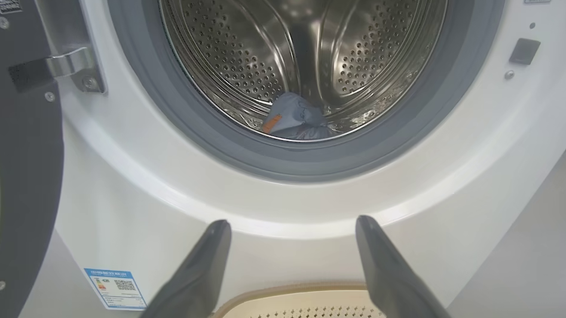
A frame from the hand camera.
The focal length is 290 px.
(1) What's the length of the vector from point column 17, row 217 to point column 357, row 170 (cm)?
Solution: 31.2 cm.
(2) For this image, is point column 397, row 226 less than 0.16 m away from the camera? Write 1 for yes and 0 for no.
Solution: 0
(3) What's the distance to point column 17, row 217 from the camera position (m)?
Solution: 0.224 m.
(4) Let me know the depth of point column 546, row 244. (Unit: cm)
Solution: 68.4 cm.
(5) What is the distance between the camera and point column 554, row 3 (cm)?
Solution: 24.5 cm.
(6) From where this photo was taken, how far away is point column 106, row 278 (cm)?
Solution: 42.1 cm.
